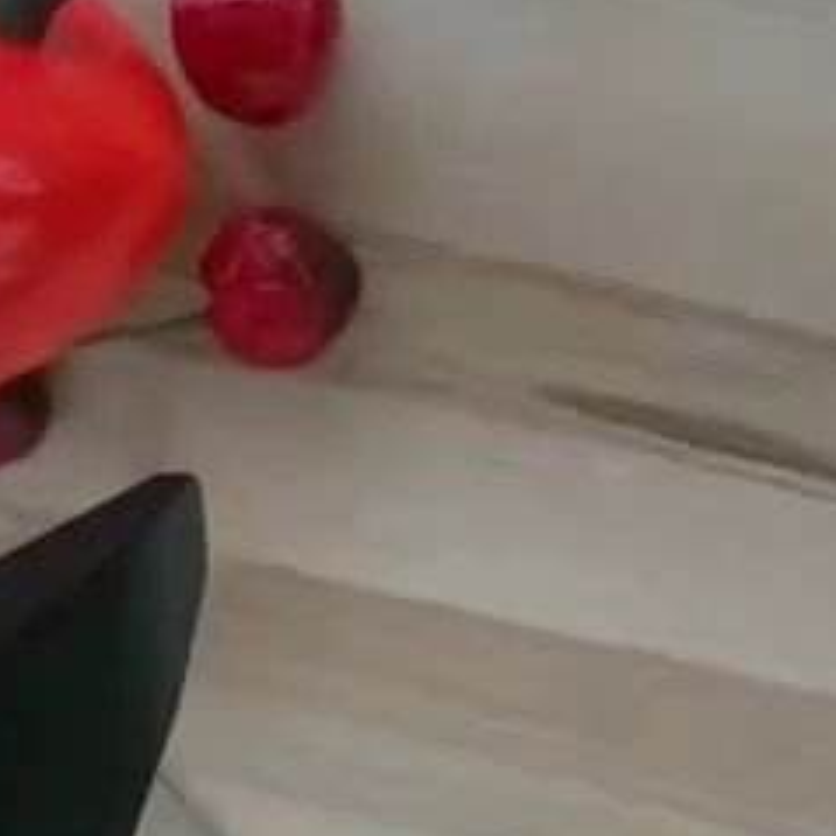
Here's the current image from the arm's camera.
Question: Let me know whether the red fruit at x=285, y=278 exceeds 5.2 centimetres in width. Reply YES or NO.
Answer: NO.

